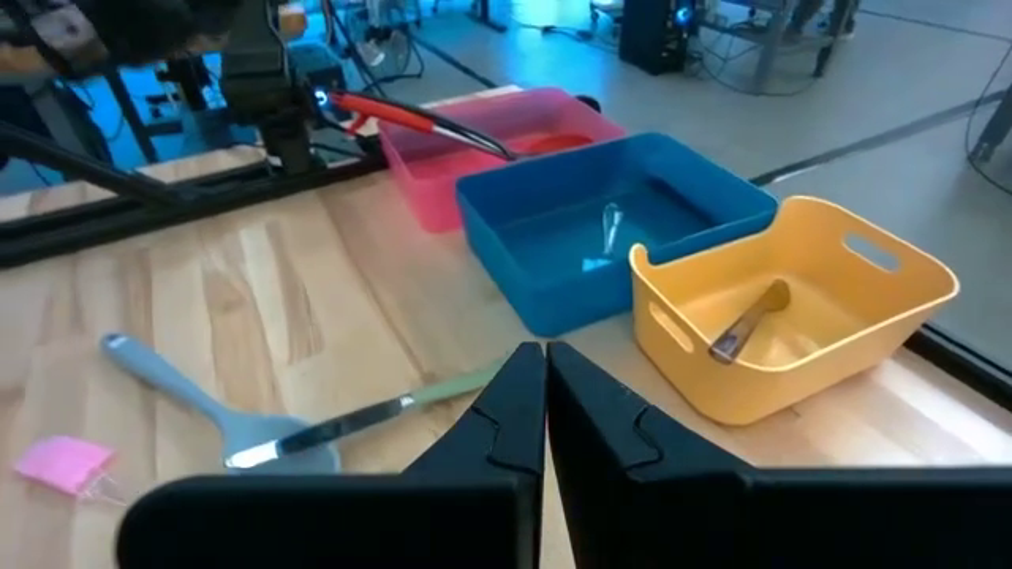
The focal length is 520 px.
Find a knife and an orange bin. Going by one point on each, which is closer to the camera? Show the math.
Knife: pixel (381, 411), depth: about 35.8 cm
Orange bin: pixel (870, 285), depth: about 40.6 cm
Comparison: 35.8 < 40.6
Closer to the camera: knife
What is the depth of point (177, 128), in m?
2.511
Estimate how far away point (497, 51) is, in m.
3.793
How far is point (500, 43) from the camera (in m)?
3.932
